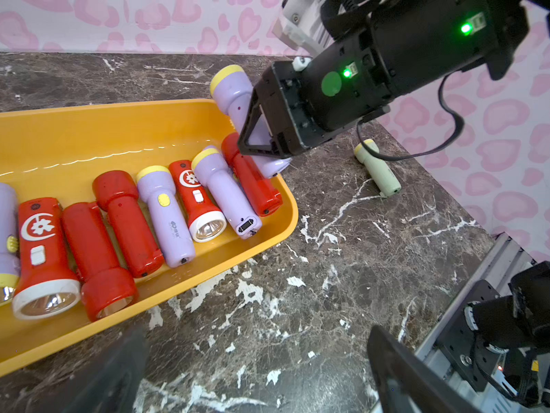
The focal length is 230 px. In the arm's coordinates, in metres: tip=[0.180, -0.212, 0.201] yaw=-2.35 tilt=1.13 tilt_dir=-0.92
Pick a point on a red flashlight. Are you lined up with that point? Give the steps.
Red flashlight: pixel (264, 197)
Going straight down, the gripper lands at: (201, 368)
Gap right in the picture ≈ 0.043 m
Gap up in the picture ≈ 0.161 m
Picture right, in the arm's axes = (cos(yaw), sin(yaw)) = (cos(-2.35), sin(-2.35)) = (-0.703, -0.711)
Picture up, in the arm's axes = (-sin(yaw), cos(yaw)) = (0.711, -0.703)
Move = gap right · picture right + gap up · picture up = 0.043 · (-0.703, -0.711) + 0.161 · (0.711, -0.703) = (0.084, -0.144) m
Goal = tip + move = (0.180, -0.212) + (0.084, -0.144) = (0.264, -0.356) m
Length of the move = √(0.084² + (-0.144)²) = 0.167 m
Lined up (within 0.02 m)? 0.167 ≥ 0.02, so no
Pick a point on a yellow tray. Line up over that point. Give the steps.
Yellow tray: pixel (44, 151)
Going straight down, the gripper lands at: (201, 368)
Gap right in the picture ≈ -0.226 m
Gap up in the picture ≈ 0.206 m
Picture right, in the arm's axes = (cos(yaw), sin(yaw)) = (cos(-2.35), sin(-2.35)) = (-0.703, -0.711)
Picture up, in the arm's axes = (-sin(yaw), cos(yaw)) = (0.711, -0.703)
Move = gap right · picture right + gap up · picture up = -0.226 · (-0.703, -0.711) + 0.206 · (0.711, -0.703) = (0.305, 0.016) m
Goal = tip + move = (0.180, -0.212) + (0.305, 0.016) = (0.485, -0.196) m
Length of the move = √(0.305² + 0.016²) = 0.305 m
Lined up before moving (within 0.02 m)? 0.305 ≥ 0.02, so no
